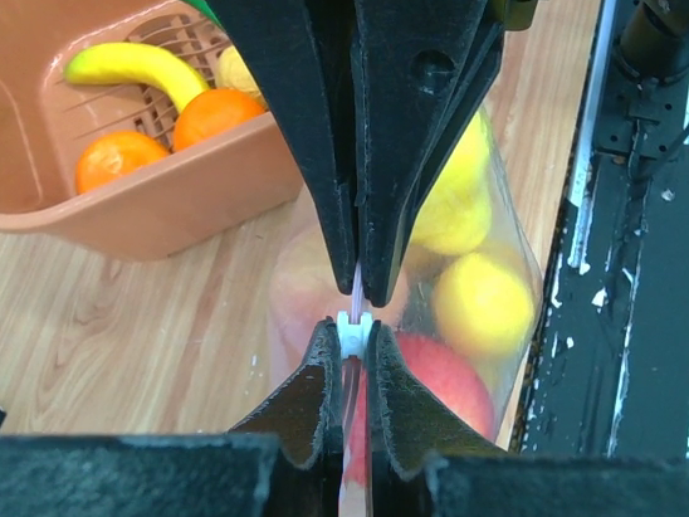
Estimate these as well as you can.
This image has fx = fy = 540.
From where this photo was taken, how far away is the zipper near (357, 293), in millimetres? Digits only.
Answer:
147
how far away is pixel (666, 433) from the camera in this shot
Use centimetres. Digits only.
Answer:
39.4
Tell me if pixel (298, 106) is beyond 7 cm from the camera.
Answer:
yes
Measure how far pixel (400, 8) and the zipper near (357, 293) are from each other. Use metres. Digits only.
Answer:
0.079
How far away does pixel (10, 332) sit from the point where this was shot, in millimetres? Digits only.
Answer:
475
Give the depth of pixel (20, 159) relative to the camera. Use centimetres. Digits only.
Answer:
43.3
